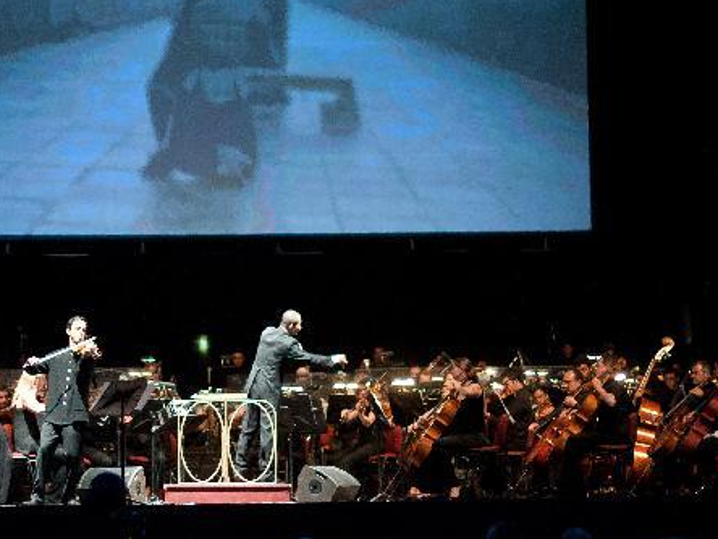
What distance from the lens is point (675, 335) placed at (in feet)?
51.8

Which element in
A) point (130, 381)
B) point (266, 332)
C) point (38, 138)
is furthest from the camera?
point (38, 138)

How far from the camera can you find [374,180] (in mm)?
14234

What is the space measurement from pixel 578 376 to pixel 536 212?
1716 millimetres

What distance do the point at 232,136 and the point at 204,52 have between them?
0.87 m

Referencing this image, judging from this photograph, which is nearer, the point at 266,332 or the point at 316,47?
the point at 266,332

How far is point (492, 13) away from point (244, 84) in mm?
2599

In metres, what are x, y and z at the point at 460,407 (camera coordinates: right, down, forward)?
(0.90, 1.22, 12.77)

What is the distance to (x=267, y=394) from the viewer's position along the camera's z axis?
38.5ft

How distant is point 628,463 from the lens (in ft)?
43.1

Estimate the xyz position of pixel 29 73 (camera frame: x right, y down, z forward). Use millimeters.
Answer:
(-3222, -1921, 13930)

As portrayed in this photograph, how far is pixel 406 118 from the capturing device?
14.4 metres

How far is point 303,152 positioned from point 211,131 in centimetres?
93

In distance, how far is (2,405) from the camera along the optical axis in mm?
13678

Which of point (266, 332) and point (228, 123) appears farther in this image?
point (228, 123)

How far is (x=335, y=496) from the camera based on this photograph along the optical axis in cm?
1072

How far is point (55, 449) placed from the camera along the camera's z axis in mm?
11018

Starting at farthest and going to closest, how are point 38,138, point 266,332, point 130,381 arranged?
point 38,138 → point 266,332 → point 130,381

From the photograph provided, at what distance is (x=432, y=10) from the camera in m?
14.5

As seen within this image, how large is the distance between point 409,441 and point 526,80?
12.8 feet

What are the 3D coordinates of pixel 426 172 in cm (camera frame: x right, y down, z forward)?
(66, -96, 1431)

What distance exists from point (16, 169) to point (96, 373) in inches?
124

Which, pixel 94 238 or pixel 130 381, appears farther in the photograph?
pixel 94 238
